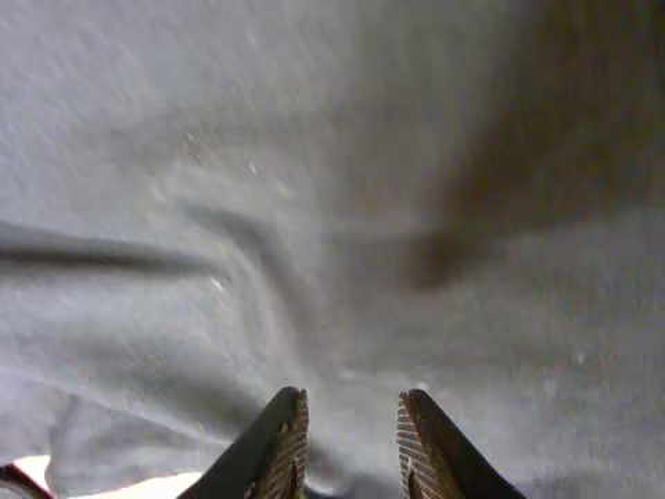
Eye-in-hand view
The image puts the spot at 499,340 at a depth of one hundred fifteen millimetres.
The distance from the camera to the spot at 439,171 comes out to ninety-eight millimetres.
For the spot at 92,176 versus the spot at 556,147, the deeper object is the spot at 92,176.
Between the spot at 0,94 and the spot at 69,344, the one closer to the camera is the spot at 0,94.
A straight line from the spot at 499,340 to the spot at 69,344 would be one hundred fifty-seven millimetres long.
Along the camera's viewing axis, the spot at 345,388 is one hundred forty-three millimetres out.
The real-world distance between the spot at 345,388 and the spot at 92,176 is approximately ninety-eight millimetres.
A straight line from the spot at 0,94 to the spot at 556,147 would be one hundred forty millimetres long.
